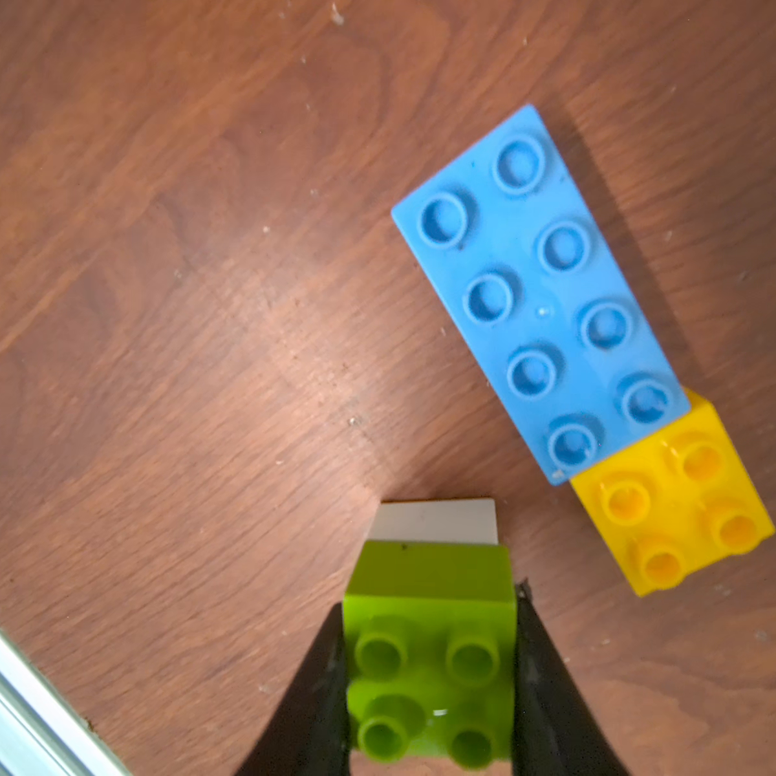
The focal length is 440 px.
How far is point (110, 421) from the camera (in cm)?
11.9
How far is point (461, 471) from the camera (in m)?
0.11
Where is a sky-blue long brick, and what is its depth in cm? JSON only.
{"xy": [542, 288], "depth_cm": 8.2}
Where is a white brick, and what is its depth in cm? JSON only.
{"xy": [436, 518], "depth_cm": 10.5}
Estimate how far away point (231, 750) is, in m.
0.14
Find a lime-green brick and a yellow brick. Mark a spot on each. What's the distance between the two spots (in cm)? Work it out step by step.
Lime-green brick: pixel (427, 646), depth ~ 7.9 cm
Yellow brick: pixel (673, 504), depth ~ 8.9 cm
Difference in the image plane ~ 5.4 cm
Depth difference = 8.9 - 7.9 = 1.0 cm
Total distance = sqrt(difference in the image plane**2 + depth difference**2) = sqrt(5.4**2 + 1.0**2) = 5.5 cm
